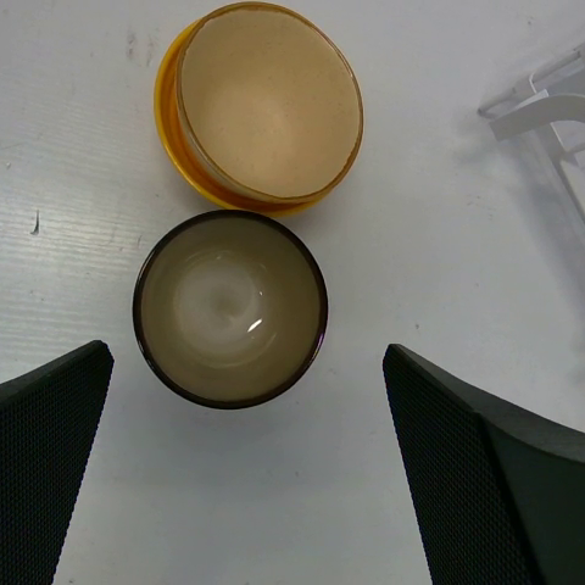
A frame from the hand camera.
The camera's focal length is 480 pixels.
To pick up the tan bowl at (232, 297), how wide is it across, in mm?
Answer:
Roughly 111 millimetres.
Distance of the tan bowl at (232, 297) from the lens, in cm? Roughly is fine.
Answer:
Roughly 32 centimetres.
